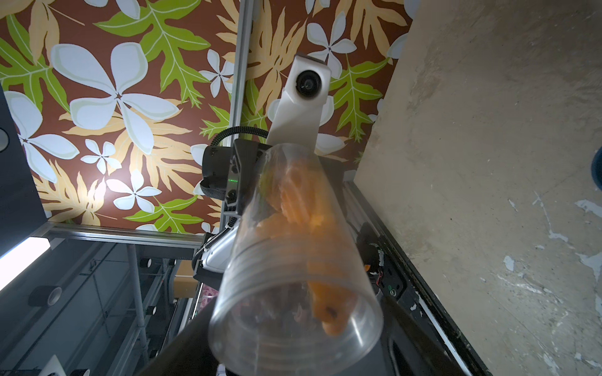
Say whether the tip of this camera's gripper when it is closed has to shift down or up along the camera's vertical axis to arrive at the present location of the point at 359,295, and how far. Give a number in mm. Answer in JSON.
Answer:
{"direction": "up", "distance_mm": 18}

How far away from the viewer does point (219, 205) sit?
73.0 centimetres

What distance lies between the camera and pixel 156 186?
0.661 m

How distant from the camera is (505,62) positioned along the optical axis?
312 millimetres

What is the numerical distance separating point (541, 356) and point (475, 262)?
108 mm

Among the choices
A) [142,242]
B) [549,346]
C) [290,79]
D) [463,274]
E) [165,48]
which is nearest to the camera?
[290,79]

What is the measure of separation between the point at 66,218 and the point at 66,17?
1.745 feet

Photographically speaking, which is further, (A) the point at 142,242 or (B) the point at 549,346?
(A) the point at 142,242

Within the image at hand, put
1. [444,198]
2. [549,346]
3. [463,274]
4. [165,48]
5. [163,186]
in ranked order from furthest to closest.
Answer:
[163,186]
[165,48]
[444,198]
[463,274]
[549,346]

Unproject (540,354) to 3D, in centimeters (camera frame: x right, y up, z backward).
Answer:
(27.5, -17.8, -24.1)

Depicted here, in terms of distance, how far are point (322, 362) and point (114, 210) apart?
0.847m

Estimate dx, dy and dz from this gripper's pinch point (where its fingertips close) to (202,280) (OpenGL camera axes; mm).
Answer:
(-201, -127, -338)

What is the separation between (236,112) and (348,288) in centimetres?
58.9

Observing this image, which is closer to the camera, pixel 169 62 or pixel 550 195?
pixel 550 195

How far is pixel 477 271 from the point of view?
31.4cm

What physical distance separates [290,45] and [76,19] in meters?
0.478

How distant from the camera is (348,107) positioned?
657mm

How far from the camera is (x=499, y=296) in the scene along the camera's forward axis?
28.3cm

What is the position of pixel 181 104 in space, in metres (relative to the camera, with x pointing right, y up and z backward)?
(-0.321, 0.210, -0.571)

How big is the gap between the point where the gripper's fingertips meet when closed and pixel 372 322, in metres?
0.035

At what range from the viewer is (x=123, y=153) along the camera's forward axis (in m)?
0.603

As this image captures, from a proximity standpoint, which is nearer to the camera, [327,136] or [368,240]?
[368,240]

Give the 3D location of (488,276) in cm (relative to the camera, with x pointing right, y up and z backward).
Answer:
(26.9, -11.8, -29.9)

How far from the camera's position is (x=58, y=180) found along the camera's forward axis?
0.609 meters

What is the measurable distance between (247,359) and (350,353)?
0.038 meters

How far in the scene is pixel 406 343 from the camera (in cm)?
7.0

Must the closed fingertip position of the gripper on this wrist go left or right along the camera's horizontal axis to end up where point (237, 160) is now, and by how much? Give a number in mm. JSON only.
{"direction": "left", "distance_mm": 49}
